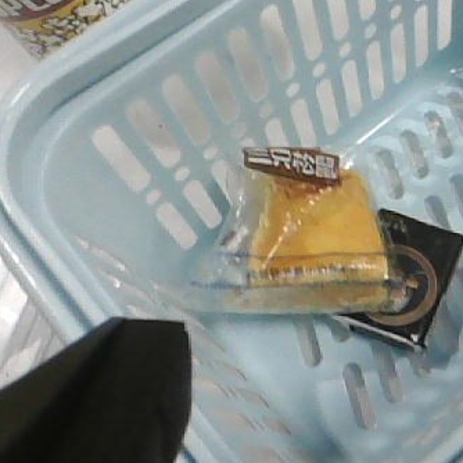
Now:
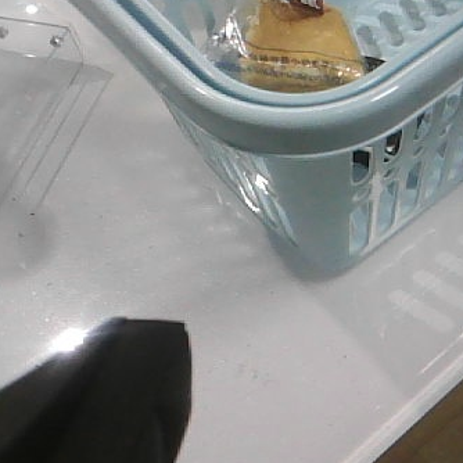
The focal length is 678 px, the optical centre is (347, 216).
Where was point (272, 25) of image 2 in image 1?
[284, 222]
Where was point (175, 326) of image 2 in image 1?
on the gripper
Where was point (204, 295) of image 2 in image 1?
out of view
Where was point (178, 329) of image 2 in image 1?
on the gripper
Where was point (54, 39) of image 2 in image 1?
hidden
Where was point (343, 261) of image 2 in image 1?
out of view
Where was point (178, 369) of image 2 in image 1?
on the gripper
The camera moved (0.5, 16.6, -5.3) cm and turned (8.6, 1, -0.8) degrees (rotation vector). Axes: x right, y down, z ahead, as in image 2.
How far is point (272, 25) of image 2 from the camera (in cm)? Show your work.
Match in image 1: (284, 222)
Lens distortion: small
With the camera's turn undone = (284, 222) rotated by (-8.6, -1, 0.8) degrees = (270, 324)
Disparity in y = 324 - 25 = 299 px
Pixels from centre = 324 - 216 = 108 px
Depth = (focal length * move down - pixels from centre * move ahead) / disparity = (678 * 16.6 - 108 * (-5.3)) / 299 = (11254.8 - (-572.4)) / 299 = 11827.2 / 299 = 39.6 cm
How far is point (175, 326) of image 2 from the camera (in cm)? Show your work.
Match in image 1: it moves with the camera, so can't triangulate
Estimated depth ~ 10.9 cm
